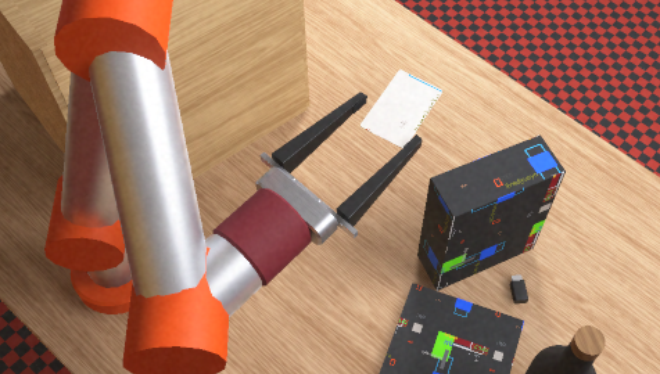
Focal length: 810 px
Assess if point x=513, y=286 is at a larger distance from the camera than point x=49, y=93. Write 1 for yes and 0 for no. 1
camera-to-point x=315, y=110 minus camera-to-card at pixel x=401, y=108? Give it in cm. It's 44.3 cm farther away.
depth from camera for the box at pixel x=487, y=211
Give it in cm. Close to 97.2 cm.
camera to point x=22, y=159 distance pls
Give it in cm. I'd estimate 125.1 cm.
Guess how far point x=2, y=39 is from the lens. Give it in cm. Somewhere near 106.3 cm.
